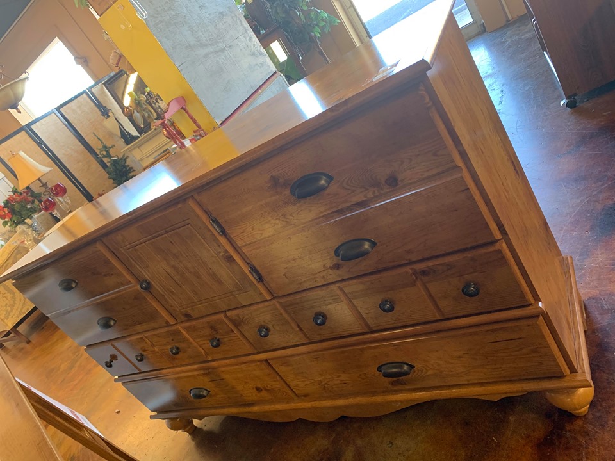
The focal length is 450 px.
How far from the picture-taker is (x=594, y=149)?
2176mm

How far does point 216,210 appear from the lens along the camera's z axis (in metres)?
1.16

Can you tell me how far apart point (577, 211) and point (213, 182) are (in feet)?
5.14

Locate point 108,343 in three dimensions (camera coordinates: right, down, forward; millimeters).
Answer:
(-792, 450, 1791)

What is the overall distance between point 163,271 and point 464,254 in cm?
89

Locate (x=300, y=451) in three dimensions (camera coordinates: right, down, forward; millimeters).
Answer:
(-25, 834, 1693)

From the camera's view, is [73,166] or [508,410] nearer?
[508,410]

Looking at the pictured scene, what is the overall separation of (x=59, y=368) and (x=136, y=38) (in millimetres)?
2648

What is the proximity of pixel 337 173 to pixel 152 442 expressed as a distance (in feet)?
6.17

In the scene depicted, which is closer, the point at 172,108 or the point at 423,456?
the point at 423,456

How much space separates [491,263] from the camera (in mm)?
993

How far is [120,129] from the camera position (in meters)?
5.21

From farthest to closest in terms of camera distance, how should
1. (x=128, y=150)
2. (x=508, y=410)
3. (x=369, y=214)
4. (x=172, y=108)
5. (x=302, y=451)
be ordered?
(x=128, y=150) → (x=172, y=108) → (x=302, y=451) → (x=508, y=410) → (x=369, y=214)

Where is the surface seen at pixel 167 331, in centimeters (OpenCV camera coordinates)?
(-50, 36, 162)

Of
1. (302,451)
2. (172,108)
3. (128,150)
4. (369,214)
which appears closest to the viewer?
(369,214)

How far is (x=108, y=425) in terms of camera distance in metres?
2.55

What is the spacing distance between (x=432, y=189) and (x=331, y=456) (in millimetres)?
1130

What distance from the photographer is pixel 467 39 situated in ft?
17.4

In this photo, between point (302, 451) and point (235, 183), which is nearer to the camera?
point (235, 183)

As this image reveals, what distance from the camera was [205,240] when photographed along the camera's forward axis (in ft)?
4.05

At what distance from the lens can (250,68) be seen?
352cm

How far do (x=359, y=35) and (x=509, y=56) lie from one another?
1.99 meters

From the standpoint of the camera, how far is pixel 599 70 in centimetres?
252
